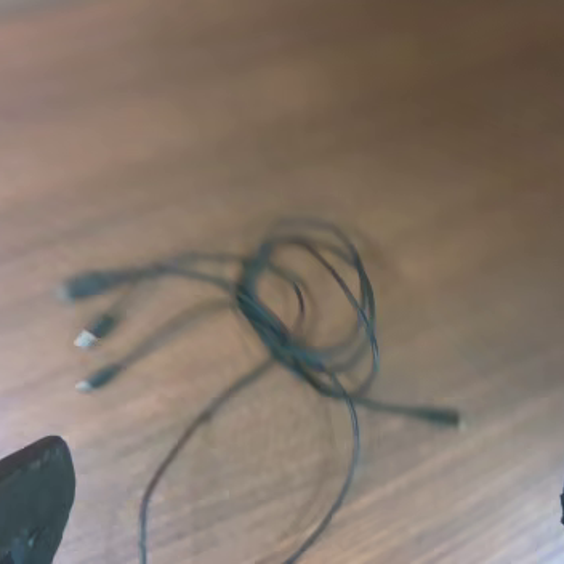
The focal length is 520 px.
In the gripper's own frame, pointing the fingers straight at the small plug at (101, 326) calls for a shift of 0.170 metres left and 0.125 metres down.
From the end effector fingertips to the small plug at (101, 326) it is 0.338 metres.
